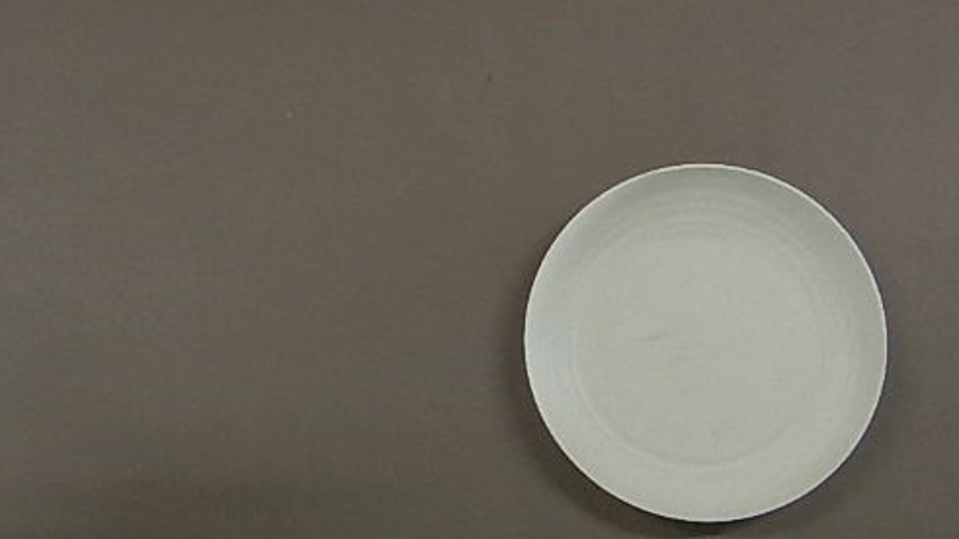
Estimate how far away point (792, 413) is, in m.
0.845
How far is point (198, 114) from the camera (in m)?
0.880
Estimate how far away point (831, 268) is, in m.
0.847
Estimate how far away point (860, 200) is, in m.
0.874
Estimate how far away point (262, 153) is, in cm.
87.7
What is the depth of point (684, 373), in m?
0.847
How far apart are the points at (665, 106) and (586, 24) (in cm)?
7.5
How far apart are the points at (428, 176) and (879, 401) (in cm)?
32.2
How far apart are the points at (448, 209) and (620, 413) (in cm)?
17.3
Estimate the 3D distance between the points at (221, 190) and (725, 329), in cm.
33.8
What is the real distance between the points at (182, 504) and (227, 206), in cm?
19.6
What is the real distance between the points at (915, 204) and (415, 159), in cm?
32.8
